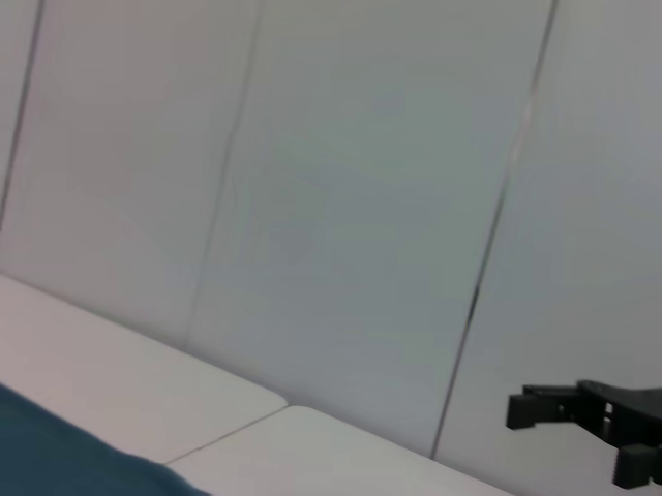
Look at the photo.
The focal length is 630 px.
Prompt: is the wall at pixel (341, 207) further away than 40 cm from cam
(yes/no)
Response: yes

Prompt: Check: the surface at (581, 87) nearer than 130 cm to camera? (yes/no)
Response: yes

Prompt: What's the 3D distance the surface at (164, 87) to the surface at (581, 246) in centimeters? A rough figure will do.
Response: about 62 cm

